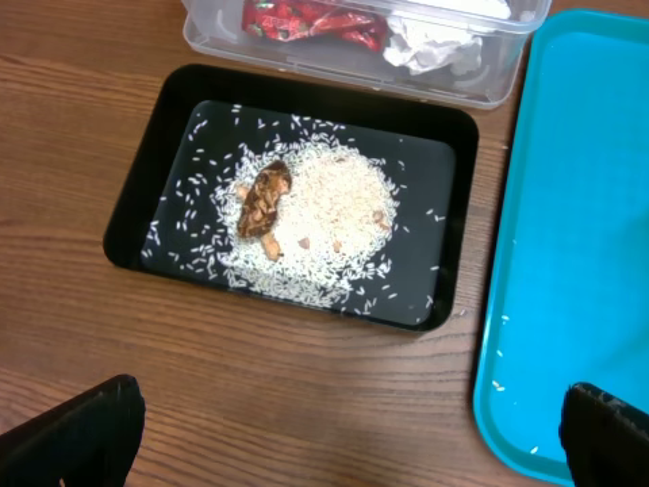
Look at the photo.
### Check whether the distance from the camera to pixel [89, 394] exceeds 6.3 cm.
yes

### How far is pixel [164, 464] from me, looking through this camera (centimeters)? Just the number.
33.3

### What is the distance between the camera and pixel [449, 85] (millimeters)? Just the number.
390

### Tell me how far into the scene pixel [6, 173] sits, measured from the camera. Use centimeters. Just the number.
41.7

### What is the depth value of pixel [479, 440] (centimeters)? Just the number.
31.6

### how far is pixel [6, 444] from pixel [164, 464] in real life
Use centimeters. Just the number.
30.8

